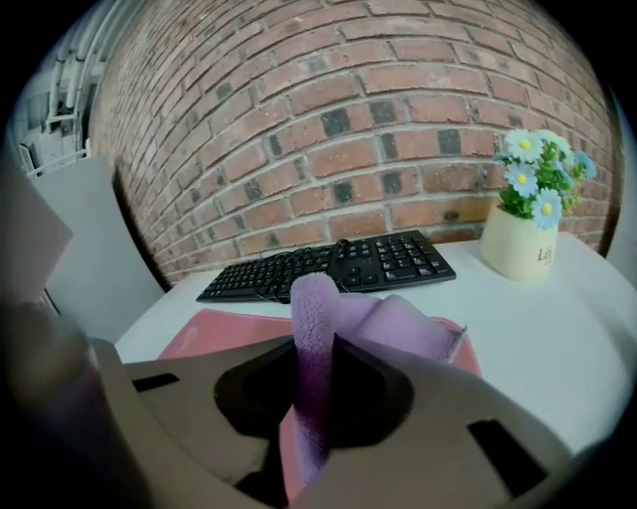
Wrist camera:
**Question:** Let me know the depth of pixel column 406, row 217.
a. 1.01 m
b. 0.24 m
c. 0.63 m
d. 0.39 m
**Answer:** b

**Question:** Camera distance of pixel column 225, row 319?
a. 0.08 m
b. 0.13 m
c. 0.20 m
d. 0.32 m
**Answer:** c

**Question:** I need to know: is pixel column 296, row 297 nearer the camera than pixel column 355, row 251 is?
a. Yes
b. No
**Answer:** a

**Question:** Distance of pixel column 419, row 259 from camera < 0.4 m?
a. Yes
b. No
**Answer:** a

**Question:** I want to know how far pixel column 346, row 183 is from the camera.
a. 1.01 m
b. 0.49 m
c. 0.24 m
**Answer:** c

